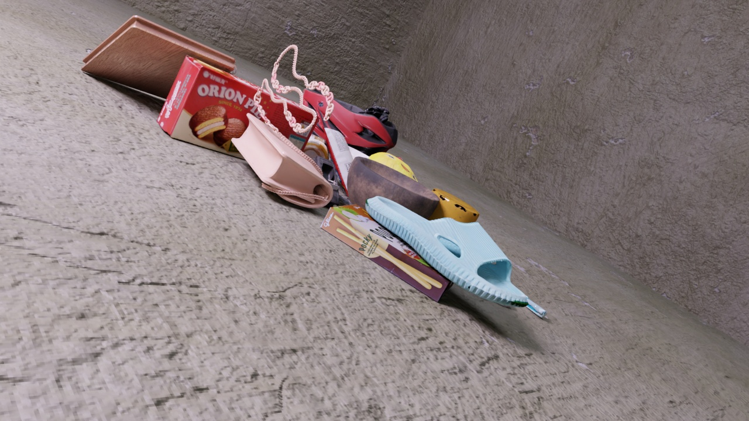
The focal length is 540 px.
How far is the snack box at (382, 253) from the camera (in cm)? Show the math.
Edge pixels: (329, 209), (449, 287)
Real size across the view ≈ 20.0 cm
Size in pixels = √((449 - 329)² + (287 - 209)²) = 143 px
Distance = focal length × real size / size in pixels = 540 × 20.0 / 143 = 75.5 cm
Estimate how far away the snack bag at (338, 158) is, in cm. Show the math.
Edge pixels: (325, 127), (347, 190)
Real size across the view ≈ 12.6 cm
Size in pixels = √((347 - 325)² + (190 - 127)²) = 67 px
Distance = focal length × real size / size in pixels = 540 × 12.6 / 67 = 101.6 cm
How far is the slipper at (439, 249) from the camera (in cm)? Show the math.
Edge pixels: (381, 196), (519, 306)
Real size across the view ≈ 24.2 cm
Size in pixels = √((519 - 381)² + (306 - 196)²) = 176 px
Distance = focal length × real size / size in pixels = 540 × 24.2 / 176 = 74.2 cm
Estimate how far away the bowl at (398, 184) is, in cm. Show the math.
Edge pixels: (348, 173), (435, 209)
Real size across the view ≈ 16.0 cm
Size in pixels = √((435 - 348)² + (209 - 173)²) = 94 px
Distance = focal length × real size / size in pixels = 540 × 16.0 / 94 = 91.9 cm
